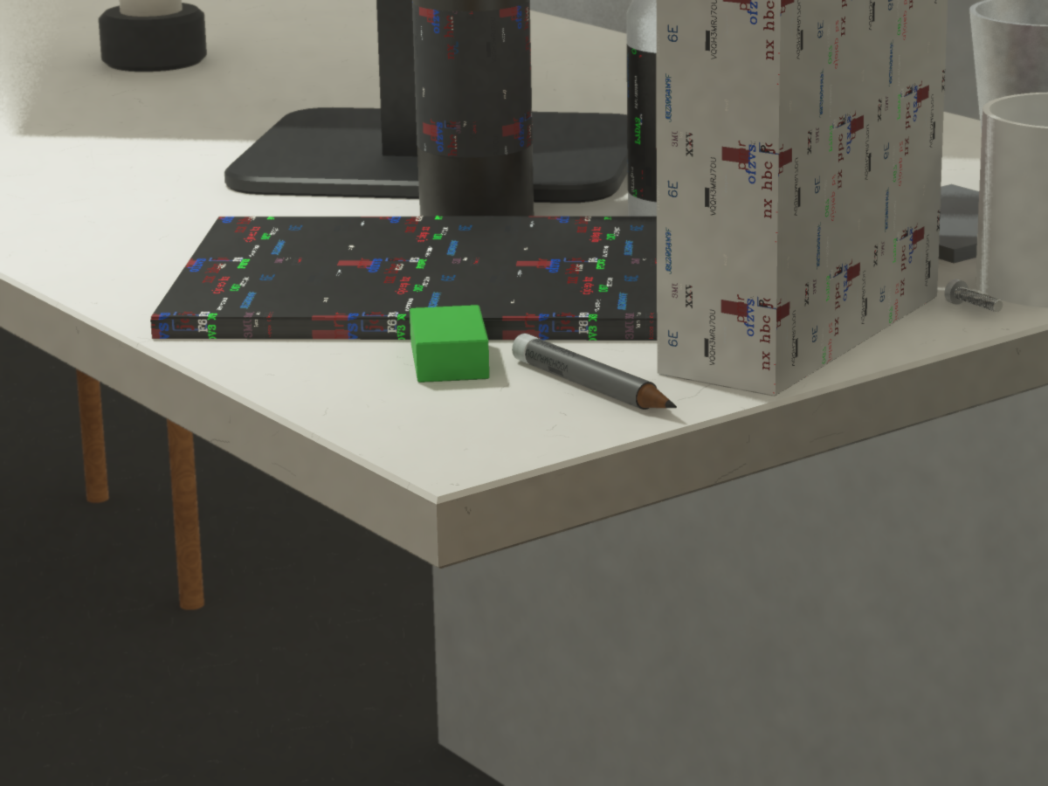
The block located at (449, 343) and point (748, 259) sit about 134 mm from each other.
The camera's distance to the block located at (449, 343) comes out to 1102 mm.
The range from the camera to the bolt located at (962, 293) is 1189 mm.
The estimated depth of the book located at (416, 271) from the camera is 1228 mm.
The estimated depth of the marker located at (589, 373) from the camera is 1087 mm.
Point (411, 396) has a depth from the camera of 1091 mm.
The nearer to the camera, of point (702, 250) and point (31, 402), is point (702, 250).
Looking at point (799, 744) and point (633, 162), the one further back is point (799, 744).
